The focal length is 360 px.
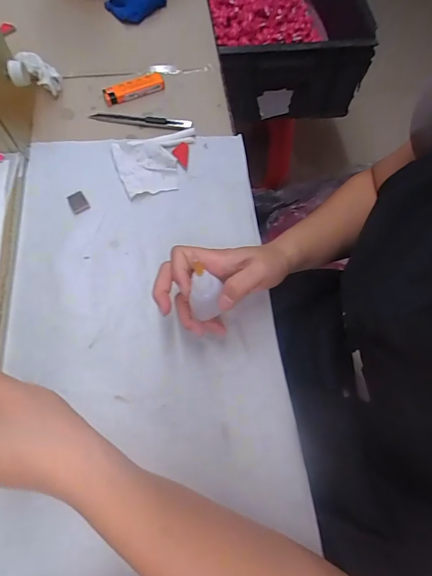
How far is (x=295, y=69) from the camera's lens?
68.0cm

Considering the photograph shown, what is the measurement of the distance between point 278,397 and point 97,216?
27.3cm

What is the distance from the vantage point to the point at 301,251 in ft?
1.139

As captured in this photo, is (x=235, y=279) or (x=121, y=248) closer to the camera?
(x=235, y=279)

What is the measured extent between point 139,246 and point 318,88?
0.563 metres

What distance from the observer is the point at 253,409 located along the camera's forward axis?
33.4 cm

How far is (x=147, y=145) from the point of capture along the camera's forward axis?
1.438 feet

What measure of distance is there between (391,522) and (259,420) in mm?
181

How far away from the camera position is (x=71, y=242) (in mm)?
399

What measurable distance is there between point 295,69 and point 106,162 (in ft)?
1.481

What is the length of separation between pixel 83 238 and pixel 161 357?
161 millimetres

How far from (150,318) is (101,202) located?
0.154m

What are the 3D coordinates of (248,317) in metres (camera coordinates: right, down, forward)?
(0.032, 0.029, 0.359)

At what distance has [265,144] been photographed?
0.990 metres

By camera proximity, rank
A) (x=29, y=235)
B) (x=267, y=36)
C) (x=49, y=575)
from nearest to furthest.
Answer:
(x=49, y=575) → (x=29, y=235) → (x=267, y=36)

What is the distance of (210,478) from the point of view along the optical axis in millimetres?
304

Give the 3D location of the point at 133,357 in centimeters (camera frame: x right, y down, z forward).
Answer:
(-8.0, 6.7, 35.1)

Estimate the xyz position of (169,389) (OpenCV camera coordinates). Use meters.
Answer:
(-0.043, 0.095, 0.340)

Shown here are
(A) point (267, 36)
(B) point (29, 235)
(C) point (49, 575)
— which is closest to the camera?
(C) point (49, 575)

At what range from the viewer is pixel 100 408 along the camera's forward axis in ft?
1.089

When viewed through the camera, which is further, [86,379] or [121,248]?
[121,248]

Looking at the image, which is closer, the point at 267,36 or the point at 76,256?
the point at 76,256

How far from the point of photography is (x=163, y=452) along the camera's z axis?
315 mm
